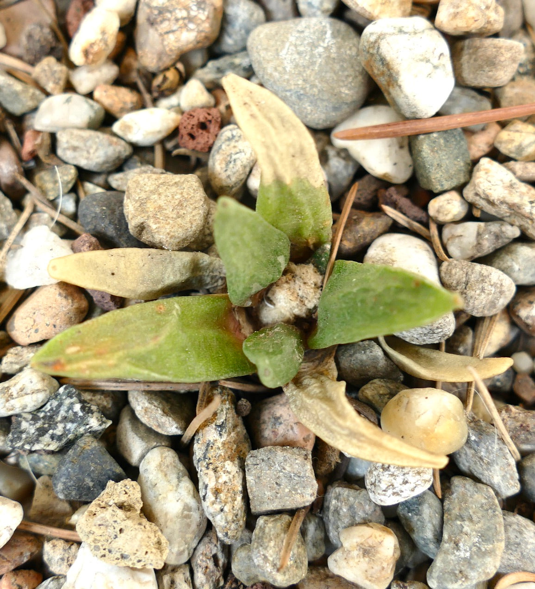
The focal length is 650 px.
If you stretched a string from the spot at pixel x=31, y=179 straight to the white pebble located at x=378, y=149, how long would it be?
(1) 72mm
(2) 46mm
2

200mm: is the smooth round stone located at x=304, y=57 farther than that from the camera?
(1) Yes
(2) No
2

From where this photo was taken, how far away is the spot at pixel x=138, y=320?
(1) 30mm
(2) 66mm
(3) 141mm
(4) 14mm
2

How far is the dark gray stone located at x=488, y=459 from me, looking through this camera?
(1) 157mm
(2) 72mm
2

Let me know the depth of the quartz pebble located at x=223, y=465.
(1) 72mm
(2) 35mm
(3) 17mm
1

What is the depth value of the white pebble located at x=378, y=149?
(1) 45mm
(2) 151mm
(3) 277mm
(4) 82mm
4

